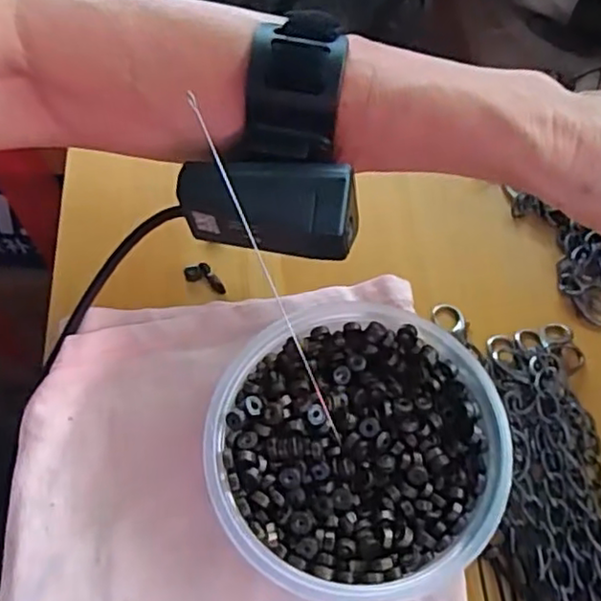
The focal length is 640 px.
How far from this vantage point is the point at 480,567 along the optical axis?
25.8 centimetres

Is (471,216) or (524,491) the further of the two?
(471,216)

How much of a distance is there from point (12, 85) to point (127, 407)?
0.457ft

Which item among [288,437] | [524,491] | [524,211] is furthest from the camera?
[524,211]

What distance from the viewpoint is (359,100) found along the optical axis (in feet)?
0.81

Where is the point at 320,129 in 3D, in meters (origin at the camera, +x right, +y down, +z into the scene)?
(0.008, -0.068, 0.257)

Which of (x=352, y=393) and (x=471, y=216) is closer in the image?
(x=352, y=393)

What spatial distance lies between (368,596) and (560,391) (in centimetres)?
12.8

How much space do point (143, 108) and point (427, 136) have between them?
0.11 meters

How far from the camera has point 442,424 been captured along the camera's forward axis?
0.25 meters

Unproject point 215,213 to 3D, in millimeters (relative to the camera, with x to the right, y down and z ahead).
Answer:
(-33, -34, 256)

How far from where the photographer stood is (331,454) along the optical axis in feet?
0.82

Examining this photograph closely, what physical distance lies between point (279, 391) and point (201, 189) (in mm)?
86

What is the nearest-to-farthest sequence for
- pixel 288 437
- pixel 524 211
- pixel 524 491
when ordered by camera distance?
pixel 288 437
pixel 524 491
pixel 524 211

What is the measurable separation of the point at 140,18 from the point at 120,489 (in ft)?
0.61

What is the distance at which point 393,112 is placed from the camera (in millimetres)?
245

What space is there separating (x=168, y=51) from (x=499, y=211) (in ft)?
0.62

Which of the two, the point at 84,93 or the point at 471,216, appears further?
the point at 471,216

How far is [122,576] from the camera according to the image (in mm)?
256

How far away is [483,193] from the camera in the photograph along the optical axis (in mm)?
350

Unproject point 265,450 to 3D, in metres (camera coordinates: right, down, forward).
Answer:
(-0.013, 0.056, 0.241)

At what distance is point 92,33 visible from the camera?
24.5cm

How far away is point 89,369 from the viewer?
11.44 inches
